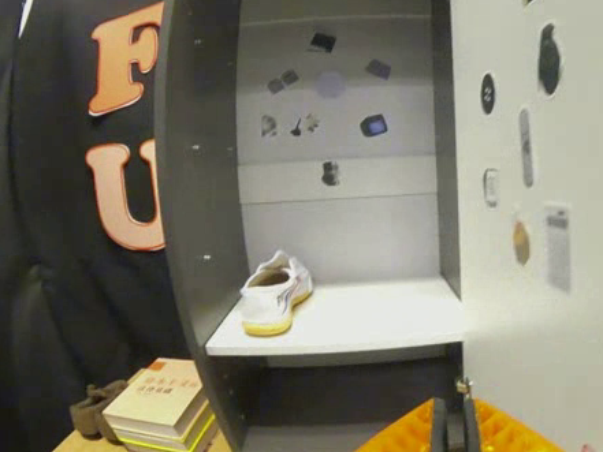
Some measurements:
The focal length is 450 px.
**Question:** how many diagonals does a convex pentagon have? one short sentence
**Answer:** A convex pentagon has five diagonals.

**Question:** From where the camera sits, does the point at <408, 89> lie nearer than the point at <509, 94>? True or false?
**Answer:** False.

**Question:** From this vantage point, how far off is the white shelf at <367, 318>? Round it.
**Answer:** 61 cm.

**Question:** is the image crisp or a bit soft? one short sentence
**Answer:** It's a bit soft, with fine details looking blurry.

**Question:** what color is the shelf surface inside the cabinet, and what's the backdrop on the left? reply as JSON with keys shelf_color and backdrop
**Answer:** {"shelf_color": "white", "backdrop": "black fabric with large orange letters"}

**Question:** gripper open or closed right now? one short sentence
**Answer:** The gripper looks closed or nearly closed.

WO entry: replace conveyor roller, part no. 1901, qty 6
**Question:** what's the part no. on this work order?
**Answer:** Part no. 1901

**Question:** Quick one: the grey shoe cabinet at <201, 160> nearer the lens than the point at <311, 260>? True or false?
**Answer:** True.

**Question:** the point at <557, 348> or the yellow sole at <268, 329> nearer to camera
**Answer:** The point at <557, 348>.

